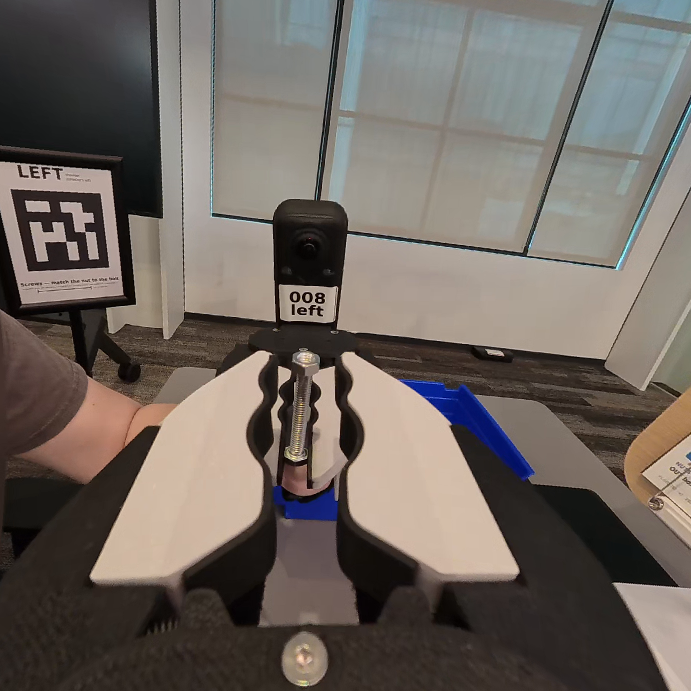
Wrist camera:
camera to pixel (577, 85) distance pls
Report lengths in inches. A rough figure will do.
109
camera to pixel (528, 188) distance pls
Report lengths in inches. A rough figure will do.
117
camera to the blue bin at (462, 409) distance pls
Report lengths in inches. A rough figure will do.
25
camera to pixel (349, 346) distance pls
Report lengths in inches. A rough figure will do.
10
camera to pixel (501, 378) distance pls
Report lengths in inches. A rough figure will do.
113
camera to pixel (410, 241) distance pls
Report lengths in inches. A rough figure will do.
116
